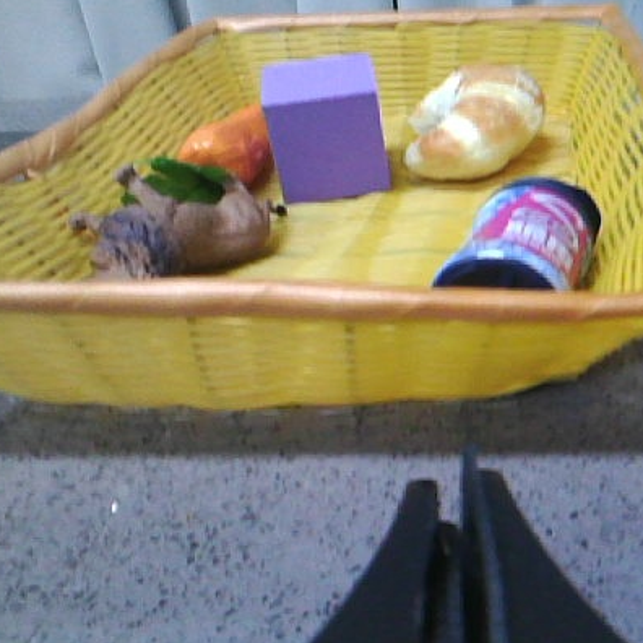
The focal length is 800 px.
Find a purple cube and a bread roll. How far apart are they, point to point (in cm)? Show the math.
Purple cube: at (322, 106), depth ≈ 41.3 cm
Bread roll: at (481, 117), depth ≈ 43.1 cm
Gap in the image plane ≈ 8.3 cm
Depth gap = 43.1 - 41.3 = 1.8 cm
Total distance = sqrt(gap in the image plane^2 + depth gap^2) = sqrt(8.3^2 + 1.8^2) = 8.5 cm
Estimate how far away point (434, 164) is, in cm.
43.7
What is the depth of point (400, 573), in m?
0.085
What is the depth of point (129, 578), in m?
0.214
